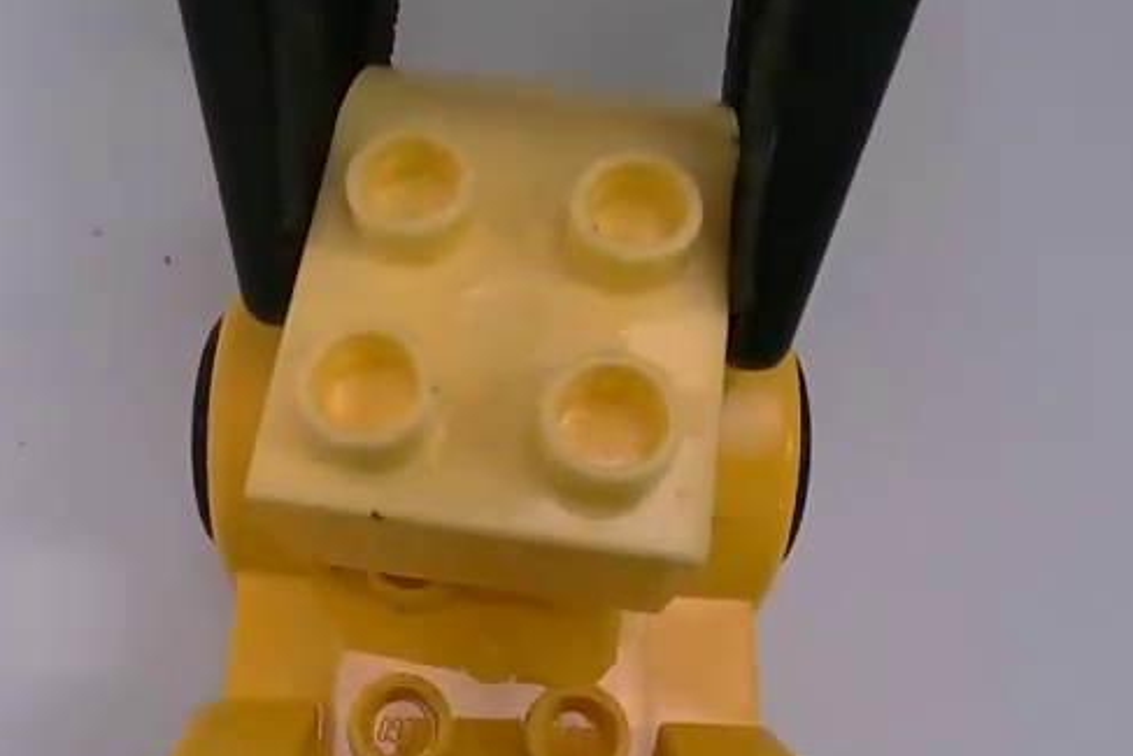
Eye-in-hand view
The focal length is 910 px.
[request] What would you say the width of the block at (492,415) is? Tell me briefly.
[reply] The block at (492,415) measures 3.2 cm across.
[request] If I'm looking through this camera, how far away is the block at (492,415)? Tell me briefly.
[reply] Along the camera's viewing axis, the block at (492,415) is 6.4 cm out.
